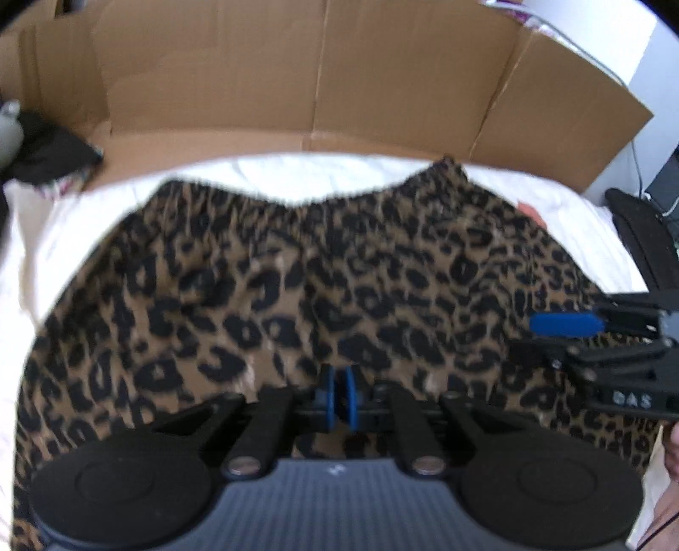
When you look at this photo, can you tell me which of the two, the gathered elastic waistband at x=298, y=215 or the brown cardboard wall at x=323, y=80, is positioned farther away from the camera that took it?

brown cardboard wall

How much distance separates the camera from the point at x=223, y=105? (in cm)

31.9

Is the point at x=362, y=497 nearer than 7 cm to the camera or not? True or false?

true

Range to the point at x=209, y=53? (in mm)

261

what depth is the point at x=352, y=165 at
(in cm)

29.9

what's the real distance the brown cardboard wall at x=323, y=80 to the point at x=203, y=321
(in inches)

11.3

